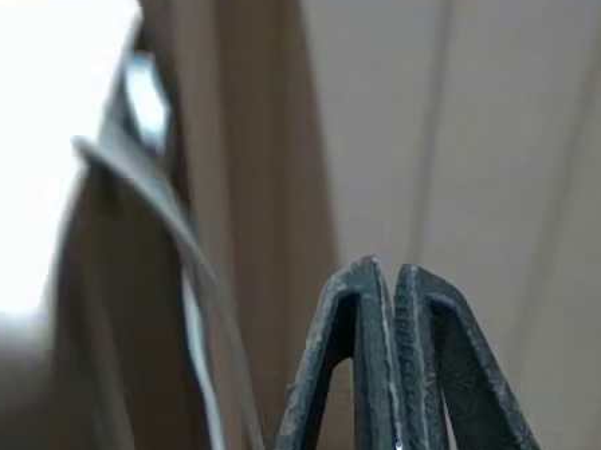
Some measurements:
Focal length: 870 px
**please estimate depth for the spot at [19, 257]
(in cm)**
29.6 centimetres

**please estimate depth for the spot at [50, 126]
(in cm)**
34.3 centimetres

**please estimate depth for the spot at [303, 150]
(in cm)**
70.3 centimetres

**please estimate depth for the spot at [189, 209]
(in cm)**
50.1 centimetres

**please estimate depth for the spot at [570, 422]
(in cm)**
90.7 centimetres

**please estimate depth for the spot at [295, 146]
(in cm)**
70.2 centimetres

